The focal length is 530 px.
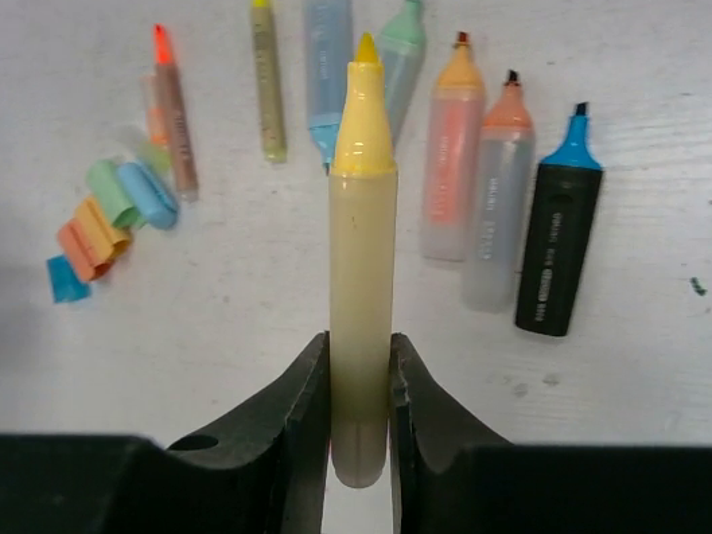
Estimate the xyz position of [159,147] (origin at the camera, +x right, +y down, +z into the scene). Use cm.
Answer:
(-12.0, -7.3, 33.3)

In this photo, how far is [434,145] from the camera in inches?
9.60

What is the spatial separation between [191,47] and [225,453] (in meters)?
0.307

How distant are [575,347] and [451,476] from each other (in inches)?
8.53

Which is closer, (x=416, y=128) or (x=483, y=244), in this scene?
(x=483, y=244)

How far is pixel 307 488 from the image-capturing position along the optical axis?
0.281 feet

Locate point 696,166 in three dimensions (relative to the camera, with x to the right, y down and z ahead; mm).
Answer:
(138, -41, 207)

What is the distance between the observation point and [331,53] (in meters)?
0.266

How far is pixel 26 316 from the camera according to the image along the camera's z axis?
16.23 inches

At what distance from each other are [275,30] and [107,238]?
16.6cm

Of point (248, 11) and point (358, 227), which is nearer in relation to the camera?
point (358, 227)

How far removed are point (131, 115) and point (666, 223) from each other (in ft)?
1.033

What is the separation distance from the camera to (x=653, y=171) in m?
0.214

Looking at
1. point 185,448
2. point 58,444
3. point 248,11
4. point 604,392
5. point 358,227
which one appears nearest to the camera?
point 58,444

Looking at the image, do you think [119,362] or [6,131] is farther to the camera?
[6,131]

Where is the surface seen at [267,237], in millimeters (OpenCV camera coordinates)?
(-50, -17, 305)

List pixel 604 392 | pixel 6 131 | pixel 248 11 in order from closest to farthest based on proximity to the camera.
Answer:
pixel 604 392 → pixel 248 11 → pixel 6 131

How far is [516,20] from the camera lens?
236 millimetres

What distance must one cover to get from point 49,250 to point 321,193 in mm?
232

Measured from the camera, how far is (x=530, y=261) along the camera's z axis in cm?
22.6

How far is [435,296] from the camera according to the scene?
0.261 metres

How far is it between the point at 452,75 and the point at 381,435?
0.174 m

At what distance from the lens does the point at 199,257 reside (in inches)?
12.96
